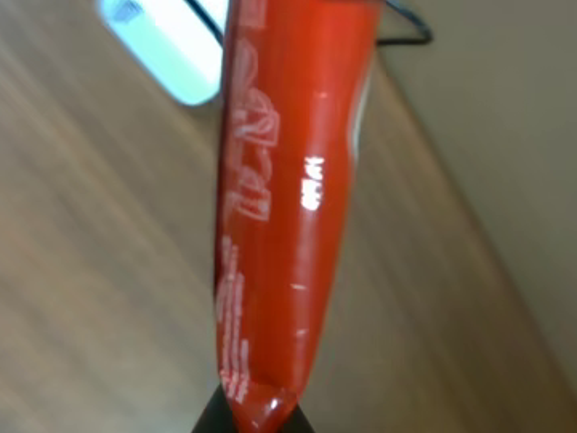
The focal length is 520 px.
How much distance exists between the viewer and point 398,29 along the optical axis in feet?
1.349

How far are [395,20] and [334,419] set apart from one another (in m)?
0.328

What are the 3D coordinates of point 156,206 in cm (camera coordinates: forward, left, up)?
(35.4, 9.2, 0.7)

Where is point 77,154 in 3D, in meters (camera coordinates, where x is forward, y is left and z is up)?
(0.325, 0.136, 0.040)

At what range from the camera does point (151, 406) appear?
1.182 ft

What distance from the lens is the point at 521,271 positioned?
0.524 metres

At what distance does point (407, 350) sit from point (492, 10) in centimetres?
29.1

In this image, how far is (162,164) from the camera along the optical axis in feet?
1.162

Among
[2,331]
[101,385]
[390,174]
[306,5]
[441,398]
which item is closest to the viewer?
[306,5]

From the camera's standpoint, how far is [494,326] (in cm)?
53.9

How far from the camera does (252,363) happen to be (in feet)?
0.229

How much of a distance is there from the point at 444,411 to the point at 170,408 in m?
0.278

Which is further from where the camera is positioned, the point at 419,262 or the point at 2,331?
the point at 419,262

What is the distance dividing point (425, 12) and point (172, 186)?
0.221 m

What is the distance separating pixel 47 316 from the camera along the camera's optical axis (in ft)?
1.055

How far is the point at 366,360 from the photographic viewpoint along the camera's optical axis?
17.97 inches

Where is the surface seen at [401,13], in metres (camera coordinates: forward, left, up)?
(0.395, -0.085, 0.153)

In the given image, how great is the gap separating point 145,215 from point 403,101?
246 millimetres

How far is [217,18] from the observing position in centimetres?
29.7

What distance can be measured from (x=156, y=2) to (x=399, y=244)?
0.289 m

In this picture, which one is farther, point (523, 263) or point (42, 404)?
point (523, 263)

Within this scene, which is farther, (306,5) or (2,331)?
(2,331)

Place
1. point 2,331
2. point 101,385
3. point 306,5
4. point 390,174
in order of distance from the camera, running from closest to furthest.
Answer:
1. point 306,5
2. point 2,331
3. point 101,385
4. point 390,174
